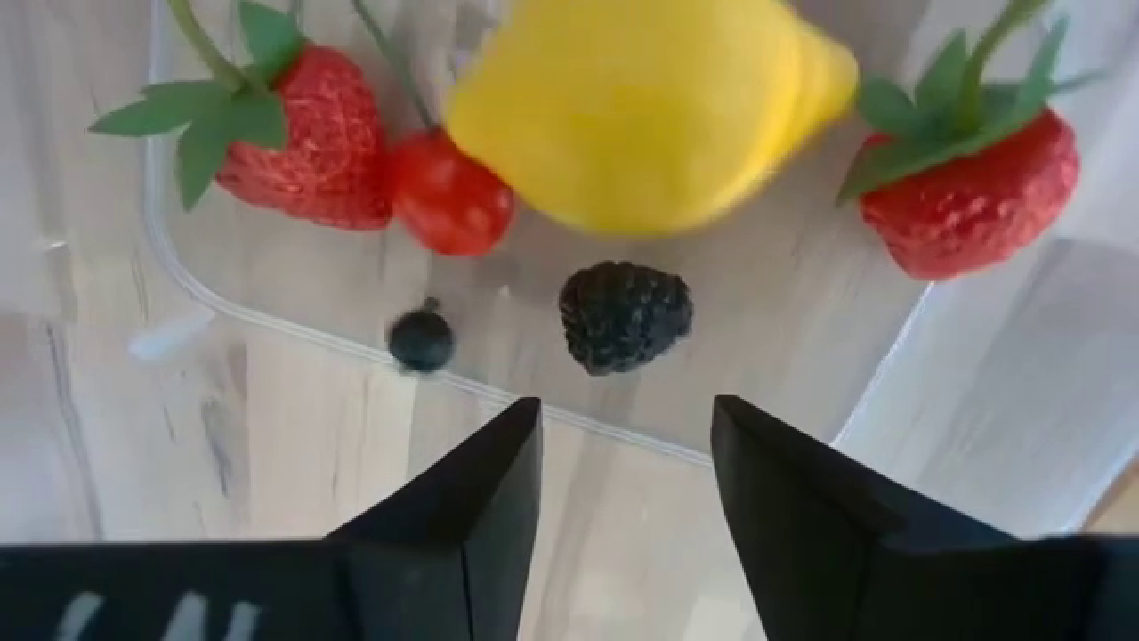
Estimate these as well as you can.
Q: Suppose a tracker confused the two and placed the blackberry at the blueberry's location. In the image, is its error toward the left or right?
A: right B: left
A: B
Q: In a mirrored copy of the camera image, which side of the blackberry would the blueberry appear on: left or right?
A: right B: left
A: A
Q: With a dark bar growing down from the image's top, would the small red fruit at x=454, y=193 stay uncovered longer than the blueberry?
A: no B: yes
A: A
